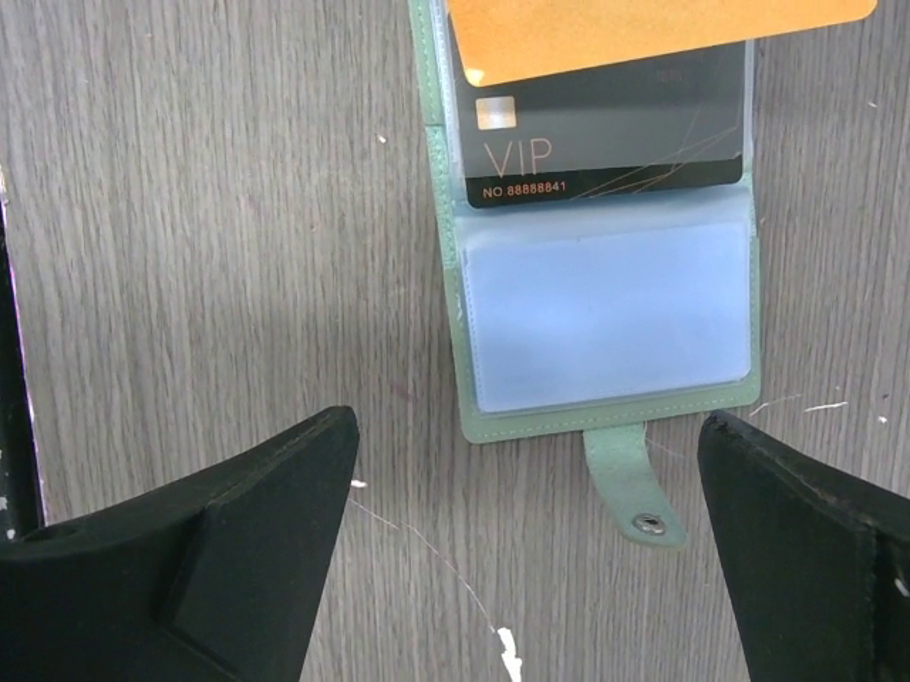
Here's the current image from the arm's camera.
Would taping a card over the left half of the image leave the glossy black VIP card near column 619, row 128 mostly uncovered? Yes.
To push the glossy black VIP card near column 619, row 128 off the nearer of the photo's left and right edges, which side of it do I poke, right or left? Left.
